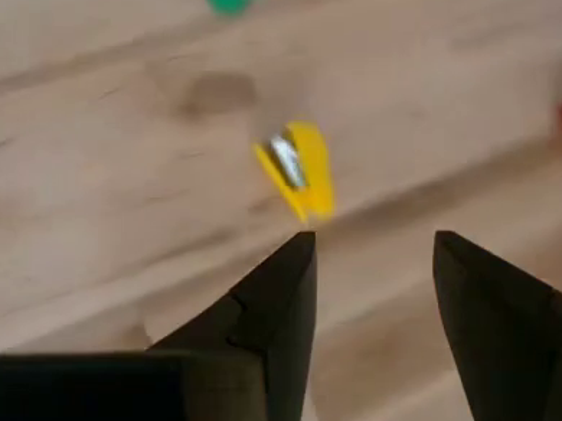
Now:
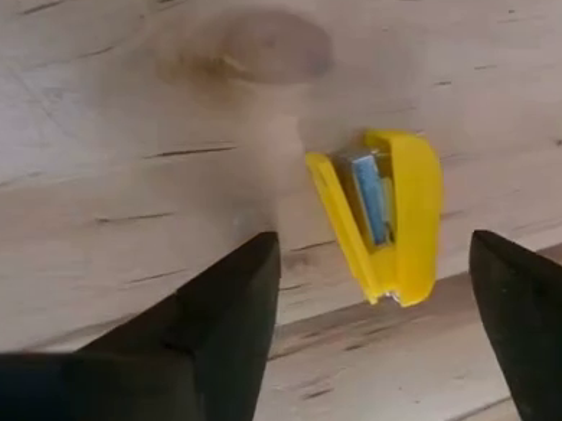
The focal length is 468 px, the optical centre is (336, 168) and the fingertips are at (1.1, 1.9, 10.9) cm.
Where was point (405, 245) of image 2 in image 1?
[315, 186]
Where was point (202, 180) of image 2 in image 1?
[195, 170]
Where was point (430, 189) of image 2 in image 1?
[321, 152]
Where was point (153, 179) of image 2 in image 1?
[169, 173]
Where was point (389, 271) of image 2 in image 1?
[308, 202]
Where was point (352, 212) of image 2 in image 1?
[280, 172]
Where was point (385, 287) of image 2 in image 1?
[308, 212]
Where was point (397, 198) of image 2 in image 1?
[302, 160]
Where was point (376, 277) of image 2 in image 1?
[302, 206]
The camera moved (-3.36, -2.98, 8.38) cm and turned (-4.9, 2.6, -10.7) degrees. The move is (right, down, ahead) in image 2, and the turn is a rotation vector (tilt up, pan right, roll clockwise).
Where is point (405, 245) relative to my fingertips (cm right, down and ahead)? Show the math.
Match in image 1: (315, 186)
Lens distortion: small
With the camera's turn undone = (315, 186) rotated by (4.9, -2.6, 10.7) degrees = (294, 140)
Parallax in x = 294 − 405 = -111 px
Pixels from centre = 294 − 336 = -42 px
Depth = (focal length × move right − pixels from centre × move ahead) ÷ parallax = (468 × (-3.36) − (-42) × 8.38) ÷ (-111) = (-1572.48 − (-351.96)) ÷ (-111) = -1220.52 ÷ (-111) = 11.0 cm
Right of the camera = (x − centre x) × depth ÷ focal length = (405 − 336) × 11.0 ÷ 468 = 1.6 cm
Down from the camera = (y − centre y) × depth ÷ focal length = (245 − 168) × 11.0 ÷ 468 = 1.8 cm
Offset = (right, down, depth) − fingertips = (1.6, 1.8, 11.0) − (1.1, 1.9, 10.9) = (0.5, -0.1, 0.1) cm
Is that point where the fingertips would close? yes
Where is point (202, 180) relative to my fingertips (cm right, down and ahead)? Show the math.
Match in image 1: (195, 170)
Lens distortion: small
With the camera's turn undone = (195, 170) rotated by (4.9, -2.6, 10.7) degrees = (177, 101)
Parallax in y = 101 − 180 = -79 px
Pixels from centre = 101 − 168 = -67 px
Depth = (focal length × move down − pixels from centre × move ahead) ÷ parallax = (468 × (-2.98) − (-67) × 8.38) ÷ (-79) = (-1394.64 − (-561.46)) ÷ (-79) = -833.18 ÷ (-79) = 10.5 cm
Right of the camera = (x − centre x) × depth ÷ focal length = (202 − 336) × 10.5 ÷ 468 = -3.0 cm
Down from the camera = (y − centre y) × depth ÷ focal length = (180 − 168) × 10.5 ÷ 468 = 0.3 cm
Offset = (right, down, depth) − fingertips = (-3.0, 0.3, 10.5) − (1.1, 1.9, 10.9) = (-4.1, -1.6, -0.4) cm
Is that point where the fingertips would close? maybe
